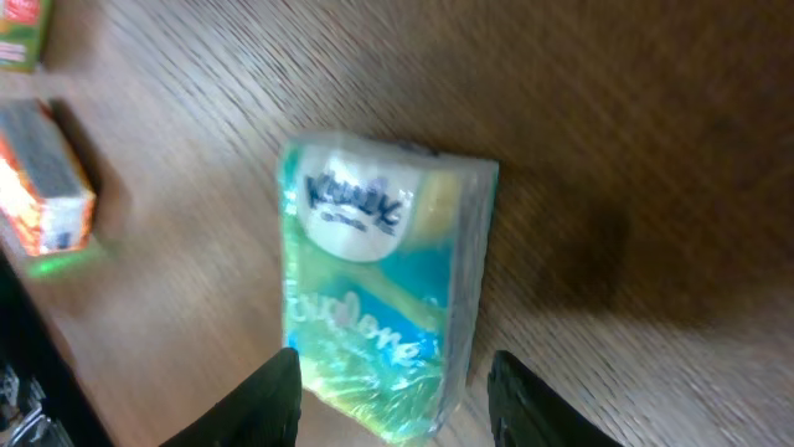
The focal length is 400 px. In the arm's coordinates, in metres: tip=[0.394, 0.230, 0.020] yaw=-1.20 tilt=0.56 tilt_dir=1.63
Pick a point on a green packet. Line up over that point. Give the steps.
Green packet: pixel (31, 36)
Going straight down, the gripper lands at: (396, 365)
Gap right in the image ~ -0.231 m
Gap up in the image ~ 0.096 m
Image right, in the arm's axes = (cos(yaw), sin(yaw)) = (cos(-1.20), sin(-1.20)) = (0.362, -0.932)
Image up, in the arm's axes = (-sin(yaw), cos(yaw)) = (0.932, 0.362)
Move = gap right * image right + gap up * image up = -0.231 * (0.362, -0.932) + 0.096 * (0.932, 0.362) = (0.006, 0.250) m
New position = tip + move = (0.394, 0.230) + (0.006, 0.250) = (0.400, 0.480) m
Distance to move = sqrt(0.006**2 + 0.250**2) = 0.250 m
Lined up before the move (within 0.02 m)? 0.250 >= 0.02, so no
